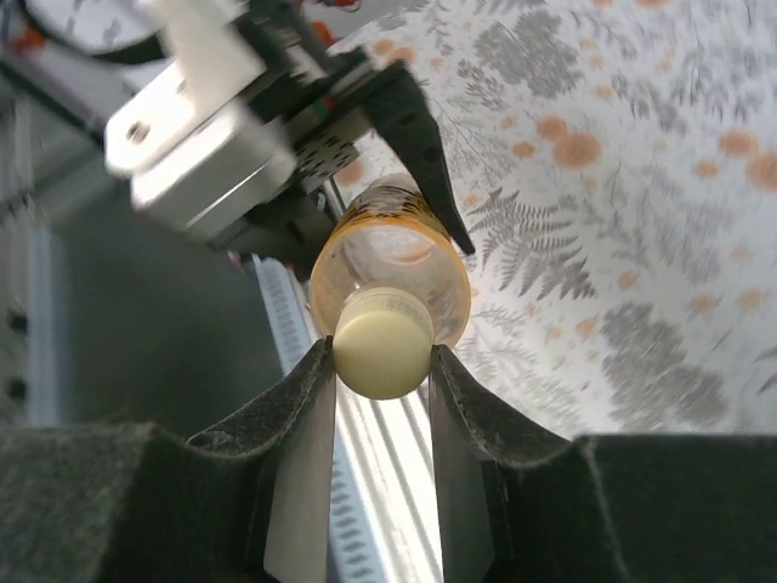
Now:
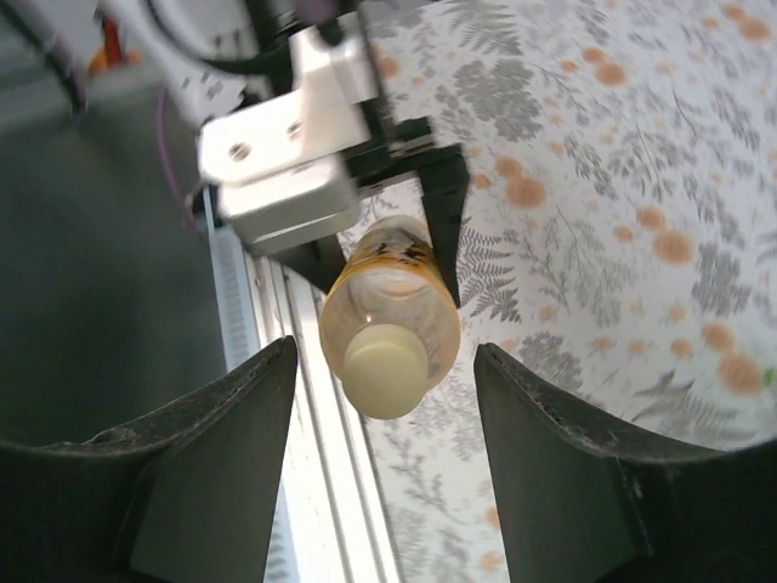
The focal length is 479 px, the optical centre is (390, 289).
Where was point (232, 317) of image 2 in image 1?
[289, 346]
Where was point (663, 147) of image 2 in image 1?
[737, 57]
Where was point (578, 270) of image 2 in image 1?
[655, 223]
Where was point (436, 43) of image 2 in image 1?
[449, 18]
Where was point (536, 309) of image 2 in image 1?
[612, 277]
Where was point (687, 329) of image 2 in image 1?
out of view
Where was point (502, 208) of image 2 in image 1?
[552, 174]
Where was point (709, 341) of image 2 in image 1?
out of view
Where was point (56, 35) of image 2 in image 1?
[95, 116]
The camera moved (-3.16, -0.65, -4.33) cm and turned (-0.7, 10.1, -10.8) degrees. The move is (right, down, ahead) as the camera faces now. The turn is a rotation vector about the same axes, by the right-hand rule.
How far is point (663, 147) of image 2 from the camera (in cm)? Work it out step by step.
In image 1: (737, 57)
Lens distortion: small
With the camera's turn undone = (737, 57) rotated by (0.7, -10.1, 10.8) degrees = (656, 130)
Parallax in y = 130 - 147 = -17 px
Pixels from centre = 130 - 289 = -159 px
Depth = (focal length · move down - pixels from centre · move ahead) / parallax = (479 · (-0.65) - (-159) · (-4.33)) / (-17) = (-311.35 - 688.47) / (-17) = -999.82 / (-17) = 58.8 cm
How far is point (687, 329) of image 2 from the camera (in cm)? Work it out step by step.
In image 1: out of view, so can't triangulate
Estimated depth ≈ 49.0 cm
